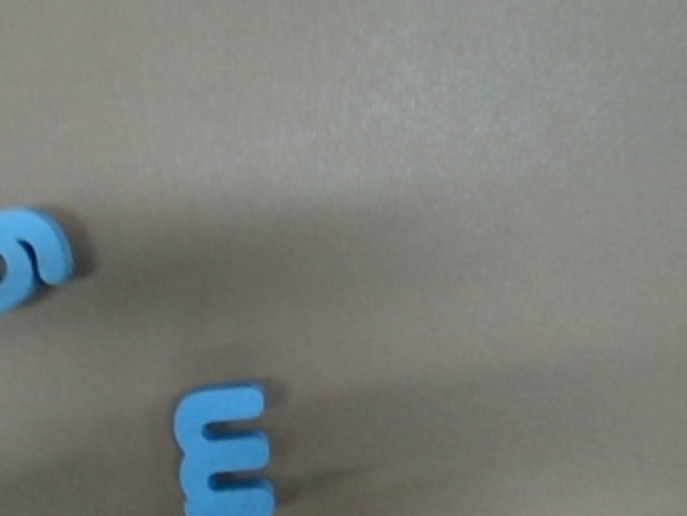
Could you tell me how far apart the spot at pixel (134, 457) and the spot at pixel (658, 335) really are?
14.5 centimeters

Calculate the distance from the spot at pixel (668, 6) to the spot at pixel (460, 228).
7.7 centimeters

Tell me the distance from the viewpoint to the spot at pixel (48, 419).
20.4 centimeters

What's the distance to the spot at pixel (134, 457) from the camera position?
20.6 centimeters

